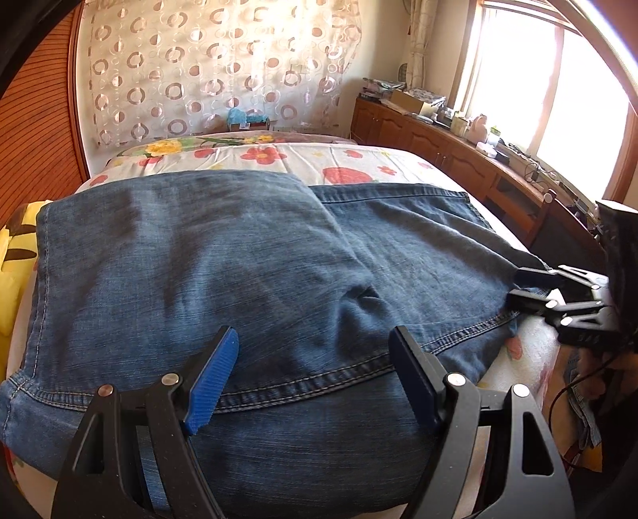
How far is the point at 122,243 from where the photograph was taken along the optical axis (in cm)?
13.1

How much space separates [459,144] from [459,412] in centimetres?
154.3

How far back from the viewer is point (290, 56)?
53.16 inches

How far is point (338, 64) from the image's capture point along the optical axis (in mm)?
1475

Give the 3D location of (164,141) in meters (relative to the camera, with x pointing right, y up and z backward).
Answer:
(-0.786, 0.672, -1.010)

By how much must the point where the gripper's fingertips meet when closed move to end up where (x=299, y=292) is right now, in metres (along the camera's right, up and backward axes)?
(-0.007, 0.022, -0.005)

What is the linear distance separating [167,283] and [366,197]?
204mm

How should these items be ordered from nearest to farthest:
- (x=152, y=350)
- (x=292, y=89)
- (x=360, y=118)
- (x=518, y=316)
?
(x=152, y=350), (x=518, y=316), (x=292, y=89), (x=360, y=118)

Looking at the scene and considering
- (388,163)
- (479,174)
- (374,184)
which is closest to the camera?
(374,184)

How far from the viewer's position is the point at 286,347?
0.370 ft

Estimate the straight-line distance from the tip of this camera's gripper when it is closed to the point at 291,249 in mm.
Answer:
54

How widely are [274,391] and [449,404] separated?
73 mm

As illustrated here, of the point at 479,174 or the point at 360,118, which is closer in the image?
the point at 479,174

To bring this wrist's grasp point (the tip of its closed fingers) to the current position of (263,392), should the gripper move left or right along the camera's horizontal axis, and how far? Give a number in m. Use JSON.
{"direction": "left", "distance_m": 0.022}

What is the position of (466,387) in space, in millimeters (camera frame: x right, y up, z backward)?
(52, -40, -65)

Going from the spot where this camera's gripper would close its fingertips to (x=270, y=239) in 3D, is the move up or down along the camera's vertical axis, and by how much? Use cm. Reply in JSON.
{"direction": "up", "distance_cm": 5.3}

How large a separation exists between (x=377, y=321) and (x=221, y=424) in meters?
0.10

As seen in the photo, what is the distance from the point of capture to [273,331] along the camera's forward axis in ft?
0.39

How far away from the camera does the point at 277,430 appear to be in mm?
91

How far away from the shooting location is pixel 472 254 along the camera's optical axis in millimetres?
213

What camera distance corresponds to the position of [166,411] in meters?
0.05

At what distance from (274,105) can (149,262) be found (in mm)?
1977

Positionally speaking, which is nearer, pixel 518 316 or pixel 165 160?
pixel 518 316

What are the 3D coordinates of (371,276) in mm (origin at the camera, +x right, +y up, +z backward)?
(39, -5, -162)

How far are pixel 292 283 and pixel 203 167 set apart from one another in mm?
236

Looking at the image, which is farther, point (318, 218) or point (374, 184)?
point (374, 184)

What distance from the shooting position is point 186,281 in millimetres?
125
